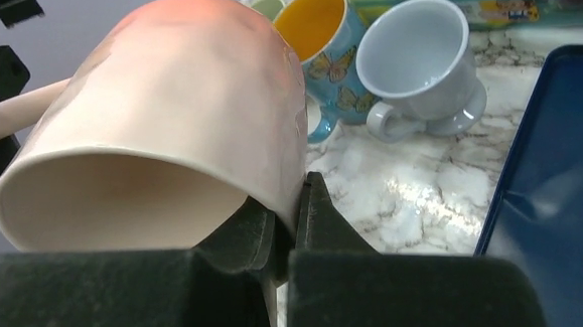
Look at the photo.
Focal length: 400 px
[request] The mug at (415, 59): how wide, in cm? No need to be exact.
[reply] 8 cm
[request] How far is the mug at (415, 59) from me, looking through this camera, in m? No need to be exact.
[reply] 0.34 m
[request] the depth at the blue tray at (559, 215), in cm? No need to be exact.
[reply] 27 cm
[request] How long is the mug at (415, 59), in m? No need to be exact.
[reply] 0.12 m
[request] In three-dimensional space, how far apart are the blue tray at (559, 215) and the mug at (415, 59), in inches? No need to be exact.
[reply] 6 in
